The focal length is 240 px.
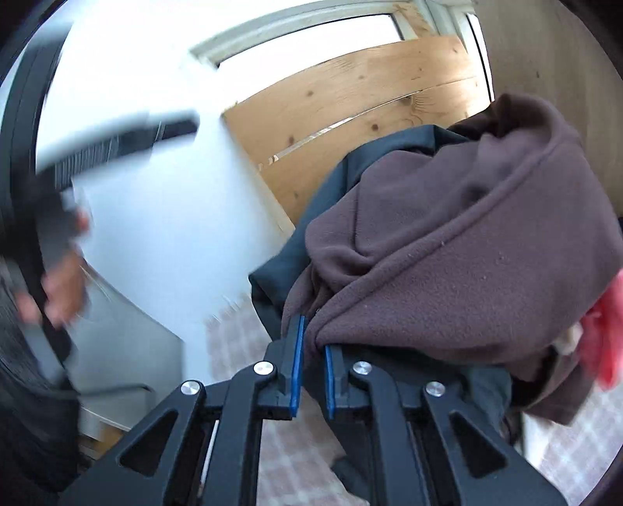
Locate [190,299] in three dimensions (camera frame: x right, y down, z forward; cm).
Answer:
(-20.8, 7.1, 37.1)

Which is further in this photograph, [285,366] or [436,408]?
[285,366]

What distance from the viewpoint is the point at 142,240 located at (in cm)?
29.3

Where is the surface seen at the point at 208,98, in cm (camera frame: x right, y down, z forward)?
(-15.5, -24.1, 27.5)

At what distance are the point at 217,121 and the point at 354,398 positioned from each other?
1.231 ft

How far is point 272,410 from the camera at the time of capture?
6.1 cm

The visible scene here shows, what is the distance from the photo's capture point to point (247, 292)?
431 millimetres

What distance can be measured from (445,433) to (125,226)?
0.393 meters

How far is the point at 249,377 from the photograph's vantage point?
6.9cm

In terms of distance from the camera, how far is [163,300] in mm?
343

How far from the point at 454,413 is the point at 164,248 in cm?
38.3

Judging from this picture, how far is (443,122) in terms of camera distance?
12.10 inches

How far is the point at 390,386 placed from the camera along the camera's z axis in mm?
61

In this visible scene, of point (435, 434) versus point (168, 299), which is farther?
point (168, 299)

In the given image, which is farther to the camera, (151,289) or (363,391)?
(151,289)

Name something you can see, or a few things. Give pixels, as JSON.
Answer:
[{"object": "pine board", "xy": [351, 105]}, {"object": "brown fleece", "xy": [467, 241]}, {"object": "dark teal garment", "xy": [300, 241]}, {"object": "checked cloth", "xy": [234, 343]}]

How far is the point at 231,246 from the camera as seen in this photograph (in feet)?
1.240

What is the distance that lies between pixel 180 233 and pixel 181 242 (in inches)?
0.57
